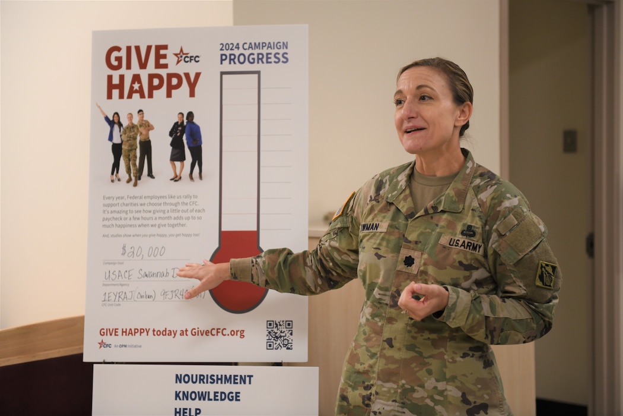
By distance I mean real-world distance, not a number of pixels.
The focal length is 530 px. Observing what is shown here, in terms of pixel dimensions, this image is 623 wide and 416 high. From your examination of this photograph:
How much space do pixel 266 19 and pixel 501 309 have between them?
1.87 meters

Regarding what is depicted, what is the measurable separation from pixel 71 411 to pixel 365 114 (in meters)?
1.90

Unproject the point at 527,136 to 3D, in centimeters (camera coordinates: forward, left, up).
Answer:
(358, -146, 48)

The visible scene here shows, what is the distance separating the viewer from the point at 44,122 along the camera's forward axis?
3174 millimetres

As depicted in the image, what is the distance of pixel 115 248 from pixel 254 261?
1.63 ft

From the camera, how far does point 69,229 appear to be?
3.13 metres

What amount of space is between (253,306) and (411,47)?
1.59m

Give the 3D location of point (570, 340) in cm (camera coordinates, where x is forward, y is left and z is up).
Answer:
(343, -167, -86)

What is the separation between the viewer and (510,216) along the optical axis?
4.24ft

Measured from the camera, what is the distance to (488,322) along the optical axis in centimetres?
126

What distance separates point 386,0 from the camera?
262 cm

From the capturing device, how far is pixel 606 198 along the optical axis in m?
3.01

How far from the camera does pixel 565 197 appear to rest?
11.5 ft

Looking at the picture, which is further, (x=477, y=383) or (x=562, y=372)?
(x=562, y=372)

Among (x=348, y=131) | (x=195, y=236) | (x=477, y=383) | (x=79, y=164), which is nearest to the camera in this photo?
(x=477, y=383)

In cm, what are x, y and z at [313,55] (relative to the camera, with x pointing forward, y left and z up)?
(262, -1, 75)

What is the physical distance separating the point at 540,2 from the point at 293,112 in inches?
102

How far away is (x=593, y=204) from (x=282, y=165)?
220 centimetres

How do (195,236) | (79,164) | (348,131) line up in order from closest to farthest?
(195,236) < (348,131) < (79,164)

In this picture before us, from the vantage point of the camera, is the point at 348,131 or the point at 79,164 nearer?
the point at 348,131

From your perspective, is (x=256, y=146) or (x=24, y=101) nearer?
(x=256, y=146)

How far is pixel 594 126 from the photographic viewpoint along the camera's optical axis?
308 cm

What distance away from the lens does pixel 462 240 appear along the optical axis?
1.32 metres
